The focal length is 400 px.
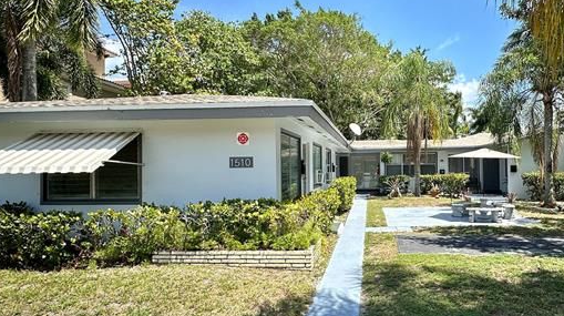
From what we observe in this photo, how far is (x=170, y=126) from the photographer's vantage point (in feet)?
33.1

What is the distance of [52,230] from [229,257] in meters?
3.55

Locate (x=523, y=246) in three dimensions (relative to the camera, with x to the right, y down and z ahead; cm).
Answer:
(653, 240, 980)

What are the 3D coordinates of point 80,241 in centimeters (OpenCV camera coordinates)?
(-411, 174, 903)

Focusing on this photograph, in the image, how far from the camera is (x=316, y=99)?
3136cm

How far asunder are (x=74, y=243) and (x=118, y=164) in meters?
2.29

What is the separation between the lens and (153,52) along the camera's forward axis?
24.7 metres

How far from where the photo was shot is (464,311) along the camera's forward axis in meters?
5.53

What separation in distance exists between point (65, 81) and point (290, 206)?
20.3 m

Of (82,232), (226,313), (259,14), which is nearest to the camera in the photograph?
(226,313)

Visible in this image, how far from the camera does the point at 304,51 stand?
29930 millimetres

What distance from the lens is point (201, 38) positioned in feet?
92.4

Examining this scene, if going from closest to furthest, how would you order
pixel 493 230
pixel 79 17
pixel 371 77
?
pixel 493 230, pixel 79 17, pixel 371 77

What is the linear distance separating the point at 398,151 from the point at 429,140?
3.95 m

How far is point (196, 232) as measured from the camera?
8709 millimetres

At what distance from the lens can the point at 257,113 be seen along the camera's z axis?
29.1 ft

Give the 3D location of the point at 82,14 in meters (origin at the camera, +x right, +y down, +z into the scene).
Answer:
(-6.76, -4.96, 15.14)

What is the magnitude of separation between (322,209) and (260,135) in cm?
304

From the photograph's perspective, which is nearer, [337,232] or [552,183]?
[337,232]

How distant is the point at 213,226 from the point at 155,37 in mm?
19377

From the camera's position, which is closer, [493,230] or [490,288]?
[490,288]

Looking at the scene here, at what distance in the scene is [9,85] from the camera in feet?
59.8
